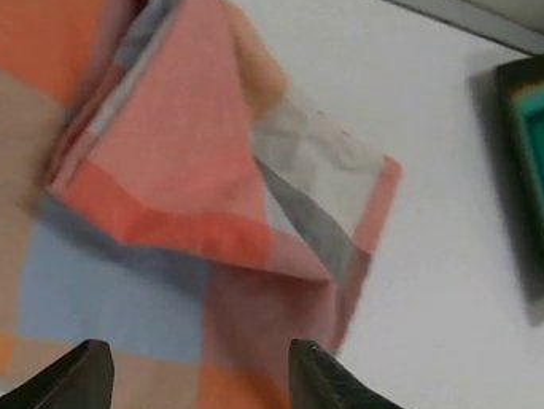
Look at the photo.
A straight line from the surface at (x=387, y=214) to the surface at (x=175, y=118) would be 0.177 meters long.
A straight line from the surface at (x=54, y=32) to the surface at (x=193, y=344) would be 0.156 meters long.
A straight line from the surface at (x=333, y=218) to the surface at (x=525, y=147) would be 0.207 meters long.
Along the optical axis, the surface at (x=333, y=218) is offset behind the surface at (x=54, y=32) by 0.120 meters.
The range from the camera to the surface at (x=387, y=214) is 0.406 meters.
